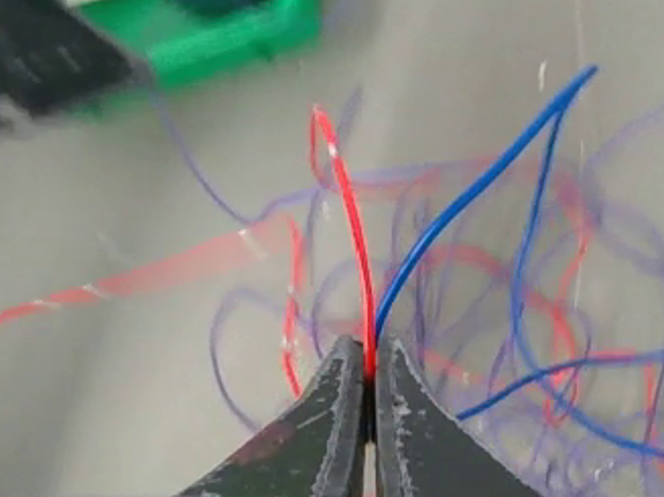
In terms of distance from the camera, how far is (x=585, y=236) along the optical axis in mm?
441

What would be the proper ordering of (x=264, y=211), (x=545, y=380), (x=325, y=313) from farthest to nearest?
(x=264, y=211)
(x=325, y=313)
(x=545, y=380)

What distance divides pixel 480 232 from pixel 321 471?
397 mm

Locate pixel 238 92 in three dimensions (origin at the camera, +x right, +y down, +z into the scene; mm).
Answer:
(-66, -112, 576)

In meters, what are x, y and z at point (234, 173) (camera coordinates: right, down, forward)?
(-0.067, -0.052, 0.562)

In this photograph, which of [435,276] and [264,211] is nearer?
[435,276]

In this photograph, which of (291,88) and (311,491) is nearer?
(311,491)

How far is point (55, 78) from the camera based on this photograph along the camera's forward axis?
0.357 m

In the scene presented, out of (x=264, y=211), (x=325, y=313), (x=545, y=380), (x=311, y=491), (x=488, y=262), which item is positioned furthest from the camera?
(x=264, y=211)

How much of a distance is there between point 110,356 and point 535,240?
0.311m

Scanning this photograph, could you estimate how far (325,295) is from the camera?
50.8 cm

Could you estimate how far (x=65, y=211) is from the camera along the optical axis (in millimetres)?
627

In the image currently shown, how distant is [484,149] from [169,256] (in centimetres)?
23.5

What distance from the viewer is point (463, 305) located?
0.465m

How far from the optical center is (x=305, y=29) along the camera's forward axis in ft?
1.754

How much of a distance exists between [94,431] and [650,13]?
1.498ft

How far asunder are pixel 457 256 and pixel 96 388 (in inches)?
10.98

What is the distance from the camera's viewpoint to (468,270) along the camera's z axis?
469 mm

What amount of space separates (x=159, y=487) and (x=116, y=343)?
0.351 ft

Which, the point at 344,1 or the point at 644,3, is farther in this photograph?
the point at 344,1

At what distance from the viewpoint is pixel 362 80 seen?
20.92 inches

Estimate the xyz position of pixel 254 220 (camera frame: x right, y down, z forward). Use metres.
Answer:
(-0.051, -0.019, 0.546)

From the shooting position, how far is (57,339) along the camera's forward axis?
0.602 m
